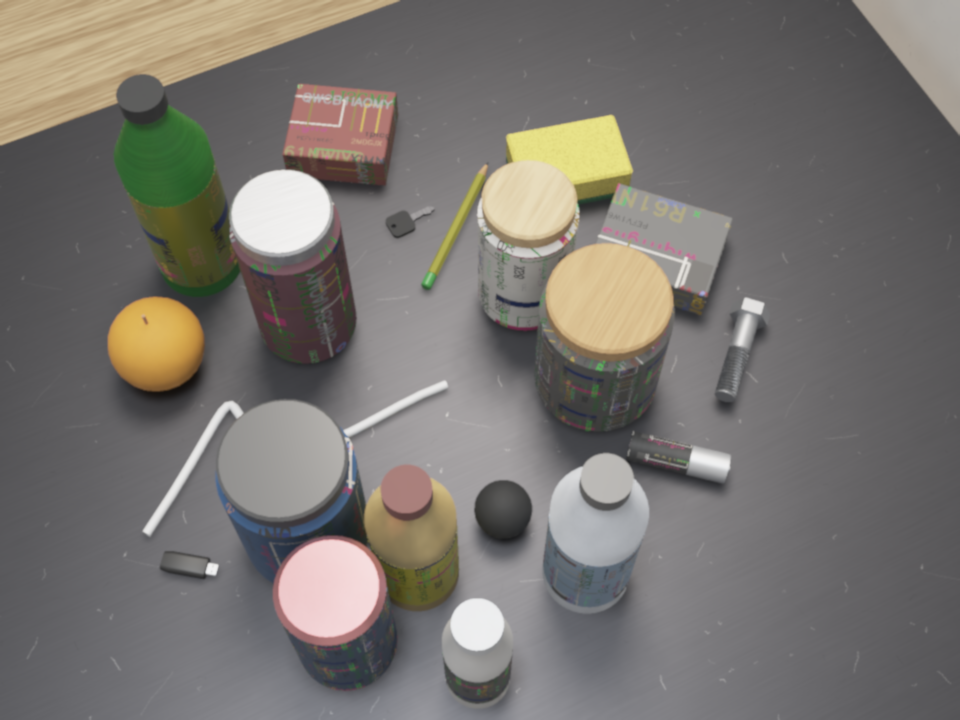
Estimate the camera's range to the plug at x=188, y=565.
The plug at x=188, y=565 appears at a camera distance of 878mm.

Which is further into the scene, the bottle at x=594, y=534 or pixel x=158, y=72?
Of the bottle at x=594, y=534 and pixel x=158, y=72, the one with the larger depth is pixel x=158, y=72.

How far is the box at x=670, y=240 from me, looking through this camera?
The range from the camera to the box at x=670, y=240 is 971mm.

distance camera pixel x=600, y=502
The camera is separated from pixel x=600, y=502 by 727mm.

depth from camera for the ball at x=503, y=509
The ball at x=503, y=509 appears at a camera distance of 864mm.

